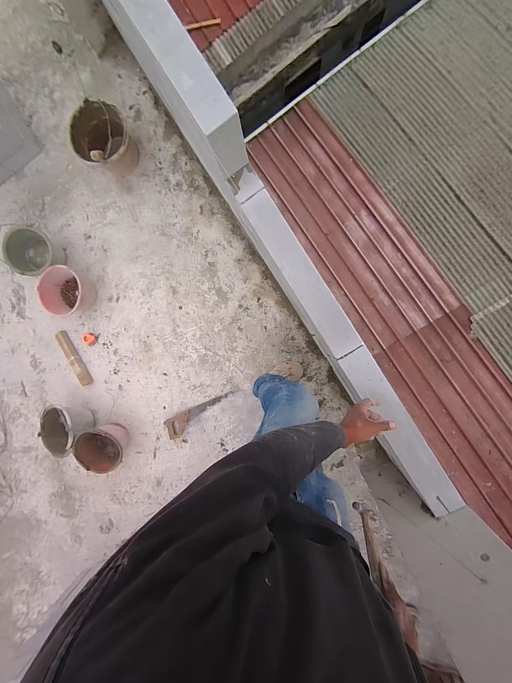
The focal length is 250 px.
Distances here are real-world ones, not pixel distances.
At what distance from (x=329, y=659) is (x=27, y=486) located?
1.911m

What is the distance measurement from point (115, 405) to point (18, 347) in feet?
2.116

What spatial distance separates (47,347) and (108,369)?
0.348m

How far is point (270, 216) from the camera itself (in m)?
0.835

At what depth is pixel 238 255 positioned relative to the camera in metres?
1.269

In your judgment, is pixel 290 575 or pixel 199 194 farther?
pixel 199 194

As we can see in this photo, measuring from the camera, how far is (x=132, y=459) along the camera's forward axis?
1.375 meters

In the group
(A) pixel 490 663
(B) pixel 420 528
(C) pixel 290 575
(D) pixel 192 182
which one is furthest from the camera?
(D) pixel 192 182

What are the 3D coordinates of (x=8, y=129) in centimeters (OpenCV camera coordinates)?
(-117.9, -101.2, 120.8)

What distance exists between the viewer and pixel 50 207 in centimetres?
136.4

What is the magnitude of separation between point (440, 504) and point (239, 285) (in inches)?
45.36

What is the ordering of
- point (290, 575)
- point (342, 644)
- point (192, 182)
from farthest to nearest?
point (192, 182) → point (290, 575) → point (342, 644)

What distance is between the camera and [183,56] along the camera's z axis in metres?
0.629

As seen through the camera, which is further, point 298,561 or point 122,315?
point 122,315

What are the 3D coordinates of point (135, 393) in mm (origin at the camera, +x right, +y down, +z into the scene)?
(-649, 279, 1363)

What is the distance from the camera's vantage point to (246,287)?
127.9 cm

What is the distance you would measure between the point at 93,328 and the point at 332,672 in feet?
5.071

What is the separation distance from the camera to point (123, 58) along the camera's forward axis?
48.56 inches

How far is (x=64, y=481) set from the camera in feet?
4.558

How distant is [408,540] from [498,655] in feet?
0.900

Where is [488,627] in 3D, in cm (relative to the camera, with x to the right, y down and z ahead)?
(50.4, 61.9, 54.9)

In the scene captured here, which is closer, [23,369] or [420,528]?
[420,528]

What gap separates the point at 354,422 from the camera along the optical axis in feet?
1.844
